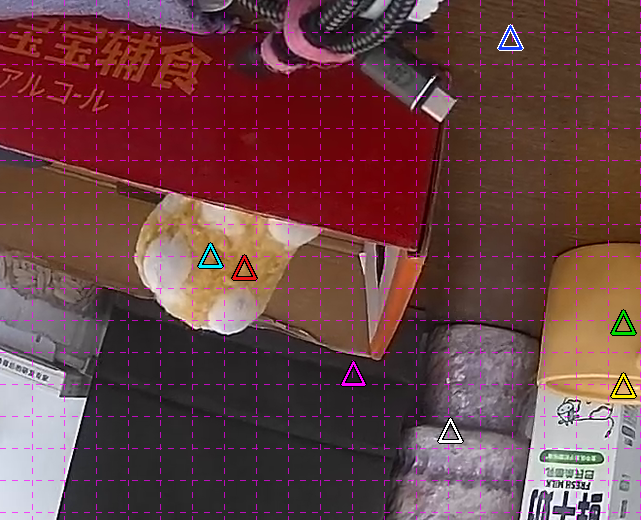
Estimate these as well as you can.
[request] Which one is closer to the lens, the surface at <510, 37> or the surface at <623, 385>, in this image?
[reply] It's the surface at <510, 37>.
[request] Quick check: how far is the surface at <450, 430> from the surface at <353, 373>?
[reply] approx 3.7 inches
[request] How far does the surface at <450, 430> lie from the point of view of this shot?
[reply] Looks like 23.3 inches.
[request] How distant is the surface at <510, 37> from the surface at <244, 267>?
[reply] My estimate is 5.3 inches.
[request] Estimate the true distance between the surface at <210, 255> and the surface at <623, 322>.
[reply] Estimated: 8.6 inches.
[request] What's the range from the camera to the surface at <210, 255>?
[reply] About 11.1 inches from the camera.
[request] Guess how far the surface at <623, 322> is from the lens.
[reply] About 14.2 inches.
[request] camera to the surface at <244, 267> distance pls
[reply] Looks like 11.3 inches.
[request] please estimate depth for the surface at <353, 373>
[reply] The camera is 23.8 inches from the surface at <353, 373>.
